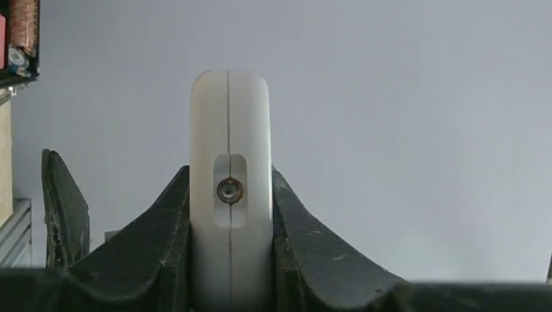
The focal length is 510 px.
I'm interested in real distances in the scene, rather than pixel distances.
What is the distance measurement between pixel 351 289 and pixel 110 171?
77.5 centimetres

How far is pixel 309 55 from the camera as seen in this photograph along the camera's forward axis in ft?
2.650

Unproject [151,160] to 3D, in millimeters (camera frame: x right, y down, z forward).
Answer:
(-201, 6, 802)

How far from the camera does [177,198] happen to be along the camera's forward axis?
0.378ft

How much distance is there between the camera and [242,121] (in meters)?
0.105

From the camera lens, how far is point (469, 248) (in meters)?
0.951

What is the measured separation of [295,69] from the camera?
0.809 m

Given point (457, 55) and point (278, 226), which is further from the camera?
point (457, 55)

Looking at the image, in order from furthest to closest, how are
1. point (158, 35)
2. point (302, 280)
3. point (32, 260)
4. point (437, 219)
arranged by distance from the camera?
point (437, 219), point (32, 260), point (158, 35), point (302, 280)

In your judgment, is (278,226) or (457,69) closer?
(278,226)

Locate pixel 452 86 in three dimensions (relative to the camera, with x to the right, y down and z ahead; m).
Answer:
(0.293, -0.118, 0.867)

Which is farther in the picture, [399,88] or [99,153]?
[399,88]

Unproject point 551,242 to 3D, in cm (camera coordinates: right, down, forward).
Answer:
(49.8, 15.4, 97.9)

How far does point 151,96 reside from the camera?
776 mm

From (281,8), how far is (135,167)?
0.342 meters

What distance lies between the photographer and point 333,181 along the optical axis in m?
0.871

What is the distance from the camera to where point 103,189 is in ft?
2.630

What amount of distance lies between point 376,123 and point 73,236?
70.0cm

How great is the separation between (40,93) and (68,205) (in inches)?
23.96

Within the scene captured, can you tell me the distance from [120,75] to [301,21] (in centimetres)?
29.6

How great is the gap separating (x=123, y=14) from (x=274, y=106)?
0.276 metres

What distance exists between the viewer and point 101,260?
3.14 inches

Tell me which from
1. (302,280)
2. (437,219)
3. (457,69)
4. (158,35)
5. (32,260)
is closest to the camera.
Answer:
(302,280)
